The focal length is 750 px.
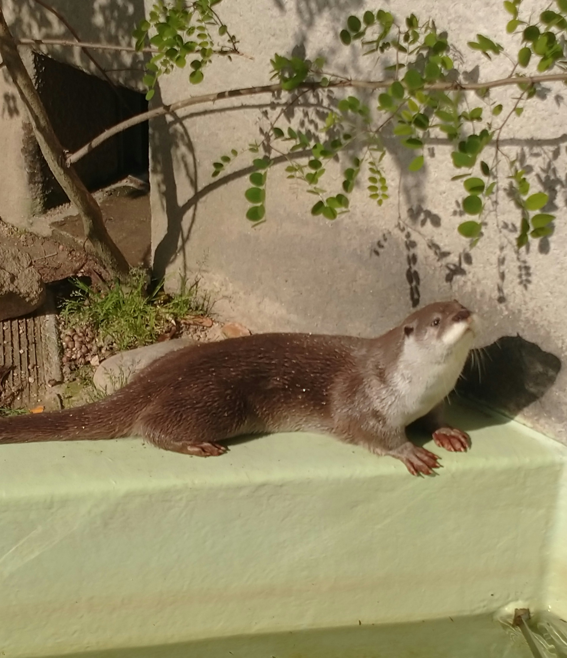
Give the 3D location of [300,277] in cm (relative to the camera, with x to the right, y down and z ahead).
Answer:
(6, -18, 264)

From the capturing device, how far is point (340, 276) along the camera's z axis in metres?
2.48

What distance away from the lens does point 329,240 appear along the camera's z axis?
248cm

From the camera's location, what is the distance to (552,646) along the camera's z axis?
80.4 inches

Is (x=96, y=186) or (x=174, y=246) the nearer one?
(x=174, y=246)

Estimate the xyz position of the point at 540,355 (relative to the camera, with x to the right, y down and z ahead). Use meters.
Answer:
(0.70, 0.07, 2.03)

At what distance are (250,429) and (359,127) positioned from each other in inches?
37.7

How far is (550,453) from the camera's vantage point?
2037mm

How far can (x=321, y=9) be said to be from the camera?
7.37ft

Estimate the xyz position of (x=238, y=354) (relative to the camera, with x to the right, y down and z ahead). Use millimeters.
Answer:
(-126, 73, 2094)

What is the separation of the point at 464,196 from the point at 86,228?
5.70ft

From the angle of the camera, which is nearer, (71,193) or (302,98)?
(302,98)

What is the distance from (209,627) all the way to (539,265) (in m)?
1.29

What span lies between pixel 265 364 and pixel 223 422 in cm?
21

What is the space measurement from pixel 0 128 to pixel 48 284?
41.3 inches

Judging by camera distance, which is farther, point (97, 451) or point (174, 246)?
point (174, 246)

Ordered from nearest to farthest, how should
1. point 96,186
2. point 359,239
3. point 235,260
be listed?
1. point 359,239
2. point 235,260
3. point 96,186

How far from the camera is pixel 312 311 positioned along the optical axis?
2635 millimetres

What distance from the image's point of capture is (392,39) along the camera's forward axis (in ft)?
6.75

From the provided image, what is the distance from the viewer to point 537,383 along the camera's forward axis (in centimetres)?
207

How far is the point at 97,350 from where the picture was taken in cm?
310

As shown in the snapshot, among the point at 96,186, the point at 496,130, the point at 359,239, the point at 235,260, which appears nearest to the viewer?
the point at 496,130
